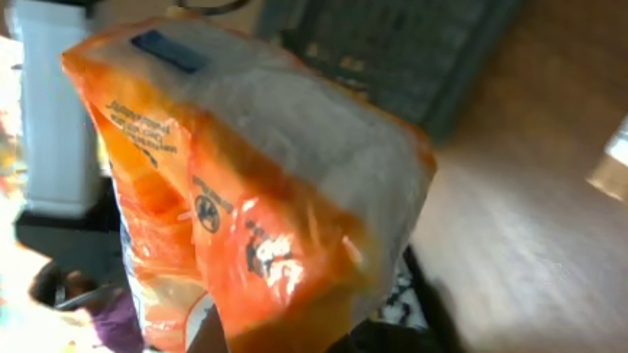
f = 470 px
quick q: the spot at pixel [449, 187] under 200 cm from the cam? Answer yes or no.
Yes
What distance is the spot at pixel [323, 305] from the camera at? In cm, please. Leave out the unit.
7.5
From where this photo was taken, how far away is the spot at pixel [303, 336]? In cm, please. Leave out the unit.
7.7
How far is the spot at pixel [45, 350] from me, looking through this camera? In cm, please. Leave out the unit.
316.8
